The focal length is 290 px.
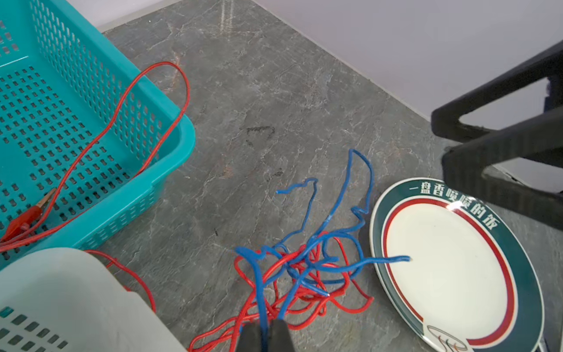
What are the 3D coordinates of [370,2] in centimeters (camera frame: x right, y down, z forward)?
(14.8, -27.3, 50.6)

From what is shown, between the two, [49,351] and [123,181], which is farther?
[123,181]

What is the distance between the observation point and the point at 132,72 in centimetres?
26.8

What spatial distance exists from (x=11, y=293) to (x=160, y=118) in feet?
0.524

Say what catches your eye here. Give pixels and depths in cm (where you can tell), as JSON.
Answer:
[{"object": "white basket", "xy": [88, 260], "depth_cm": 17.7}, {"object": "red strand", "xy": [106, 132]}, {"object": "teal basket", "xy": [180, 127], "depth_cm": 24.8}, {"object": "plate", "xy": [528, 299], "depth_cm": 34.9}]

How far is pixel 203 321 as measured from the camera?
27.2 centimetres

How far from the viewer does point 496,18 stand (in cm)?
42.6

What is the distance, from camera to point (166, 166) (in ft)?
0.746

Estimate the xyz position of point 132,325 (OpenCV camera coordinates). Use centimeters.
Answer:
(-8.8, 8.2, 16.6)

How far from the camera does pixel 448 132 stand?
0.188m

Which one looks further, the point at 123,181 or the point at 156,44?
the point at 156,44

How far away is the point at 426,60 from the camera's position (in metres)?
0.503

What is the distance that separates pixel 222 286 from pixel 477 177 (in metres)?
0.240

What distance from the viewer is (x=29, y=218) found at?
263 mm

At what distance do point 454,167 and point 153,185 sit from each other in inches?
7.63

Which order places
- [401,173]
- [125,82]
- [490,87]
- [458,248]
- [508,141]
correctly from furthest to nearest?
[401,173] > [458,248] > [125,82] > [490,87] > [508,141]

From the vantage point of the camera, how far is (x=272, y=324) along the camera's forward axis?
3.54 inches

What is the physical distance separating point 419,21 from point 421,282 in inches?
14.55
